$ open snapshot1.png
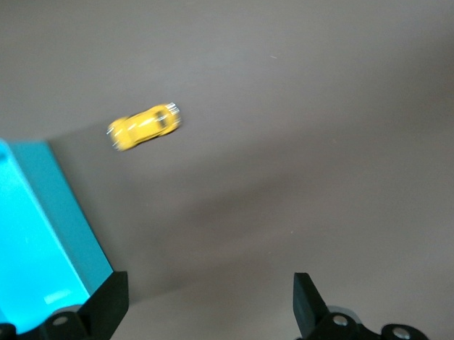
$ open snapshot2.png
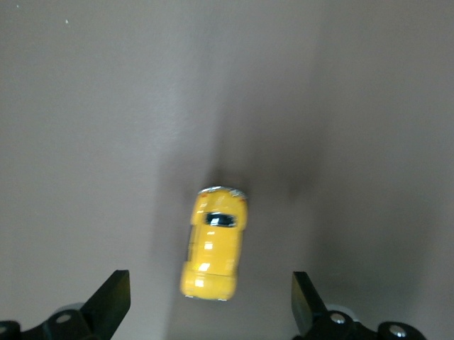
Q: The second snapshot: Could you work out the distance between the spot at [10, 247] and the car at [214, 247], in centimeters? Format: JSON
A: {"answer_cm": 19.5}
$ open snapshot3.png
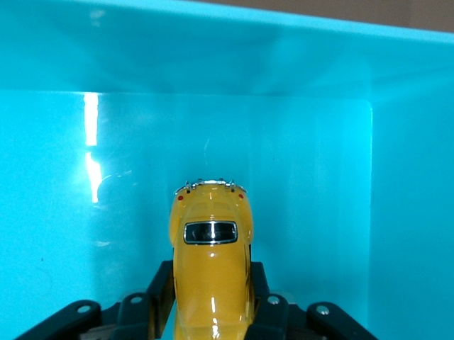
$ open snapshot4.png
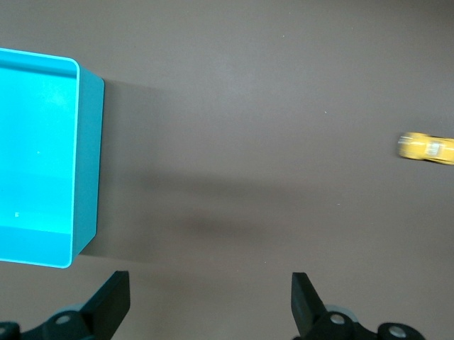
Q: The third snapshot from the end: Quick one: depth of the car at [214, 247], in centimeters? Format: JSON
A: {"answer_cm": 21.2}
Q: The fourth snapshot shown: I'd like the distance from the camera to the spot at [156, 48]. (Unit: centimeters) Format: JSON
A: {"answer_cm": 47.4}
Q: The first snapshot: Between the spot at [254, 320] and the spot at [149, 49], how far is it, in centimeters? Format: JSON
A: {"answer_cm": 53.8}
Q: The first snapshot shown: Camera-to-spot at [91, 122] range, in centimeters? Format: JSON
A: {"answer_cm": 46.1}
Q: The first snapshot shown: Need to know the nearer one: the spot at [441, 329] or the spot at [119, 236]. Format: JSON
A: {"answer": "spot at [119, 236]"}
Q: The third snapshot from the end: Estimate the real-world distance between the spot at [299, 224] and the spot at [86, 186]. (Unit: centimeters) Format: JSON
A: {"answer_cm": 20.0}
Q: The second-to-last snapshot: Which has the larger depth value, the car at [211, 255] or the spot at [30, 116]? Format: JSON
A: {"answer": "spot at [30, 116]"}
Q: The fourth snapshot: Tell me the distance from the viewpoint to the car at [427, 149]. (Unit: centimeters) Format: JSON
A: {"answer_cm": 49.1}
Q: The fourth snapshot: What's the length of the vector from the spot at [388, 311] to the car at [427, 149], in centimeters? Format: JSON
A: {"answer_cm": 34.1}
